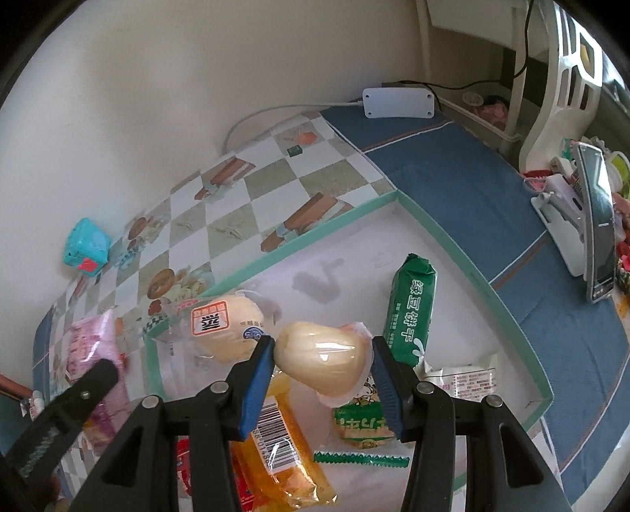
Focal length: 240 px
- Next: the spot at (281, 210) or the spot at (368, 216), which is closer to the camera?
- The spot at (368, 216).
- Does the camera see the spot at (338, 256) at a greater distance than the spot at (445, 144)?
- Nope.
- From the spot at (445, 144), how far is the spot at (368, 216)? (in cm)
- 18.9 cm.
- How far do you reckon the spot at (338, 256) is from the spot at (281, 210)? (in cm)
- 9.2 cm.
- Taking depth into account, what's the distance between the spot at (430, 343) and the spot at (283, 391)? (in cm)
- 11.6 cm.
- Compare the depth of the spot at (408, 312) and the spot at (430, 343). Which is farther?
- The spot at (430, 343).
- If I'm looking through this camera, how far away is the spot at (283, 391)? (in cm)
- 16.4 cm.
